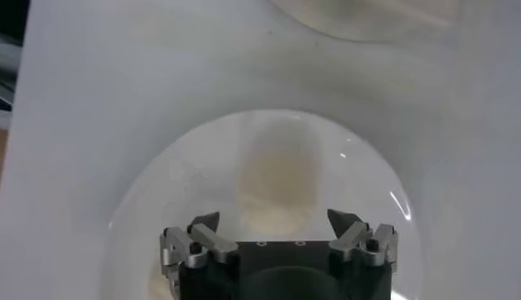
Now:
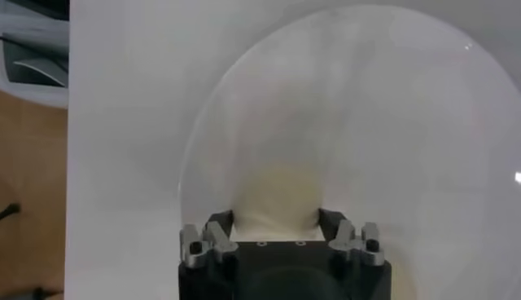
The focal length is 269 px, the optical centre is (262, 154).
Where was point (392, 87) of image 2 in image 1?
[301, 173]
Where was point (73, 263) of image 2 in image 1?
out of view
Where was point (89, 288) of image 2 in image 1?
out of view
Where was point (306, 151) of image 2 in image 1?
[224, 223]
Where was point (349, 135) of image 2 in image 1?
[263, 211]
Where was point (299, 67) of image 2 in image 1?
[221, 153]
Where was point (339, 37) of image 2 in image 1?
[255, 131]
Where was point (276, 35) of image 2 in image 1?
[201, 127]
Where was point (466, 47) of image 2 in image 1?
[358, 147]
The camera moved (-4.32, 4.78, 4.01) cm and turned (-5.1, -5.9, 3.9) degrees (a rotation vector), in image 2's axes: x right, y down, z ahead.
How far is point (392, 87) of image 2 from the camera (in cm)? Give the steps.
In image 1: (301, 173)
Lens distortion: small
With the camera's turn undone = (301, 173) rotated by (5.1, 5.9, -3.9) degrees = (330, 145)
Shift in x = 330 - 392 = -62 px
Pixels from centre = 330 - 262 = 68 px
Depth = (focal length * move right - pixels from centre * move ahead) / shift = (269 * (-4.32) - 68 * 4.01) / (-62) = (-1162.08 - 272.68) / (-62) = -1434.76 / (-62) = 23.1 cm
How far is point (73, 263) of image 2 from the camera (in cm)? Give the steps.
In image 1: out of view, so can't triangulate
Depth by eye: about 23.1 cm
